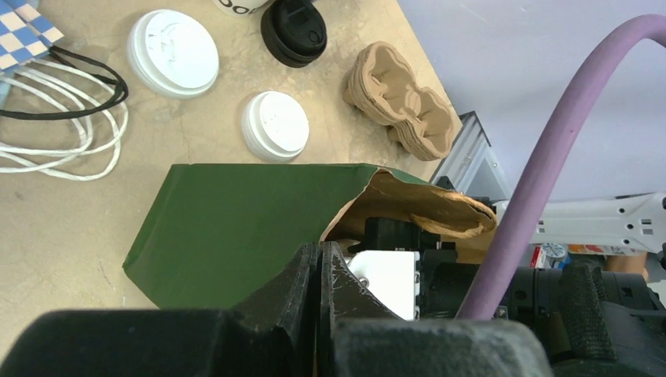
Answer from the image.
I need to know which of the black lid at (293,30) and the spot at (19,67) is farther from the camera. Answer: The black lid at (293,30) is farther.
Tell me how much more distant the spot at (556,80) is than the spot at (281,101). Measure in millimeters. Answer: Roughly 181 millimeters farther from the camera.
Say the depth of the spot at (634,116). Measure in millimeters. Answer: Its depth is about 577 millimeters.
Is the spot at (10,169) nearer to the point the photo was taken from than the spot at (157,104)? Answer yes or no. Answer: yes
